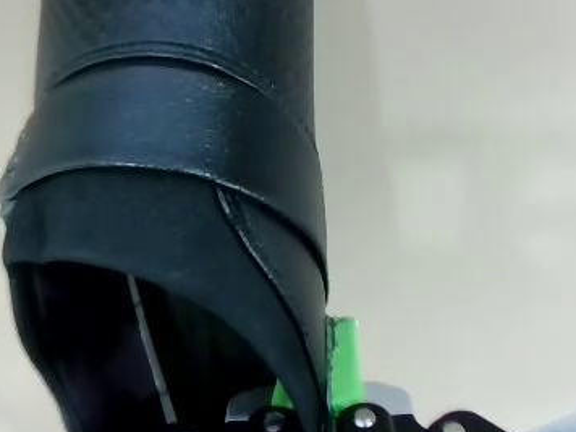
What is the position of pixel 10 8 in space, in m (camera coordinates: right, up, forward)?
(-0.133, 0.098, 0.249)

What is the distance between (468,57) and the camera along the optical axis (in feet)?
0.718

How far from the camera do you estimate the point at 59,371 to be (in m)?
0.124

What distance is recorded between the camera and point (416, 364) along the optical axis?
27.0cm

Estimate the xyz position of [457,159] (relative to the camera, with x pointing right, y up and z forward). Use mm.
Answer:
(69, 22, 234)

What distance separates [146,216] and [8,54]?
21.0cm

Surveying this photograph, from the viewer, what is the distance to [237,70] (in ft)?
0.371

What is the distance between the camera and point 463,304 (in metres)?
0.255

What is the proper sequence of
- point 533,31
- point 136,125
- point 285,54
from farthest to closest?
point 533,31
point 285,54
point 136,125

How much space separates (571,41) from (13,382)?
0.352m

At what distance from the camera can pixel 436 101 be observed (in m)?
0.227

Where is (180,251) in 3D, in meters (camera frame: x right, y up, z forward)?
(-0.018, -0.006, 0.096)

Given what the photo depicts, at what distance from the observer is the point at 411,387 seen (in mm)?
275

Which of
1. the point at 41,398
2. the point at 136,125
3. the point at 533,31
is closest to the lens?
the point at 136,125

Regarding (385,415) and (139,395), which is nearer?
(385,415)

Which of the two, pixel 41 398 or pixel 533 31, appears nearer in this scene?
pixel 533 31

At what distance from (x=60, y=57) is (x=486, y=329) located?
8.52 inches

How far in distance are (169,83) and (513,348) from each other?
217 millimetres

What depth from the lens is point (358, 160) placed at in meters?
0.242

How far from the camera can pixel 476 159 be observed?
232 millimetres

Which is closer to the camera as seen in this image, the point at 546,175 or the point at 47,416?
the point at 546,175

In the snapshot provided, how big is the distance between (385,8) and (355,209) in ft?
0.277

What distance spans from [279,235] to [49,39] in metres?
0.068
